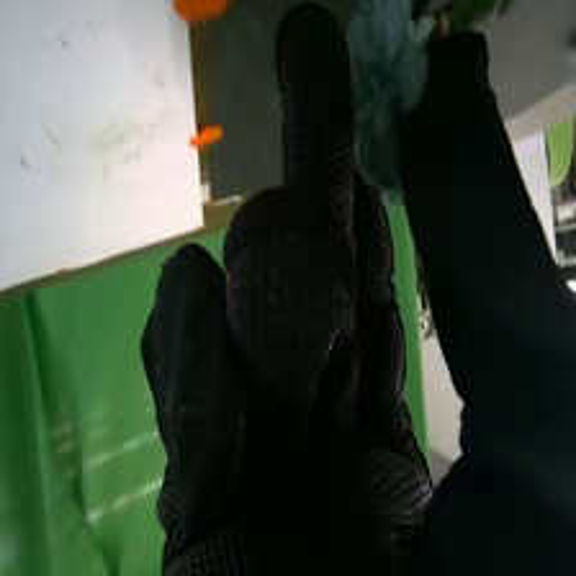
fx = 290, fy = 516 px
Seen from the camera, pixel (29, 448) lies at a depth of 107.8 cm.
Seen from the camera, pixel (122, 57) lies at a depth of 11.1 cm.
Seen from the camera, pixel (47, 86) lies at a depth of 11.1 cm.
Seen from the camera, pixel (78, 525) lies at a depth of 113.7 cm.
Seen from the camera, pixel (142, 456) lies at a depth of 124.0 cm.
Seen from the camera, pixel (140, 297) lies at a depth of 122.4 cm.
